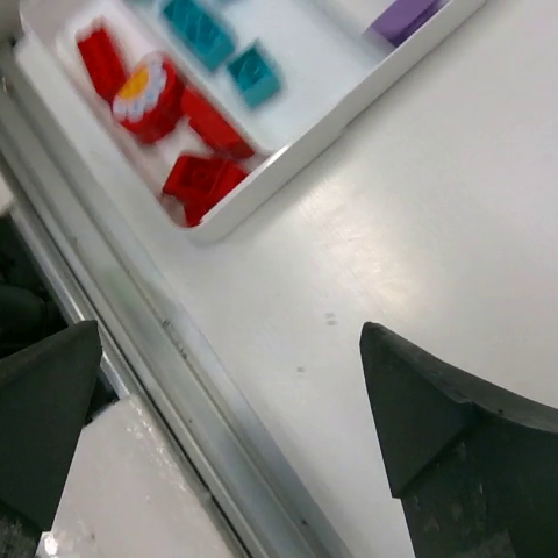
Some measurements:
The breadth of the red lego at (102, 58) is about 3.3 centimeters.
